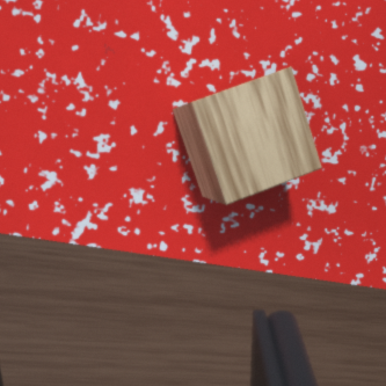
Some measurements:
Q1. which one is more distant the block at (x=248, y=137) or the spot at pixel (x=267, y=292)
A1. the spot at pixel (x=267, y=292)

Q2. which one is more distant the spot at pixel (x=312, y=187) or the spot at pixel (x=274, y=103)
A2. the spot at pixel (x=312, y=187)

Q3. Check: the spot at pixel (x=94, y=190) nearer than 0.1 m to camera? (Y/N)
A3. N

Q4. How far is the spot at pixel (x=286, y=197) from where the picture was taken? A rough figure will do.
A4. 0.24 m

